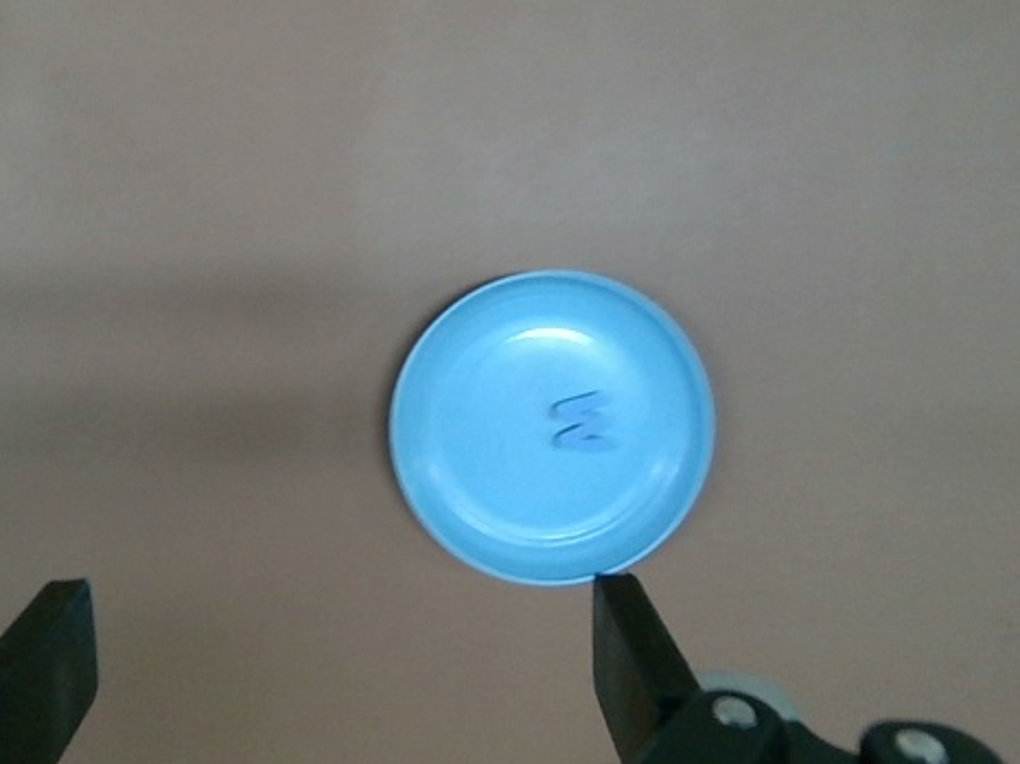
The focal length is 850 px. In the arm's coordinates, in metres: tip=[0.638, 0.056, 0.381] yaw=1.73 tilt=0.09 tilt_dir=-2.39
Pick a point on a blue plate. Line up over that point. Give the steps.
Blue plate: at (451, 473)
Going straight down, the gripper lands at: (407, 345)
Offset right in the picture ≈ 0.028 m
Offset up in the picture ≈ -0.082 m
Picture right, in the arm's axes = (cos(yaw), sin(yaw)) = (cos(1.73), sin(1.73)) = (-0.159, 0.987)
Picture up, in the arm's axes = (-sin(yaw), cos(yaw)) = (-0.987, -0.159)
Move = offset right · picture right + offset up · picture up = 0.028 · (-0.159, 0.987) + (-0.082) · (-0.987, -0.159) = (0.076, 0.041) m
Target = tip + move = (0.638, 0.056) + (0.076, 0.041) = (0.714, 0.097) m
Distance to move = √(0.076² + 0.041²) = 0.086 m
Lined up before the move (within 0.02 m)? 0.086 ≥ 0.02, so no
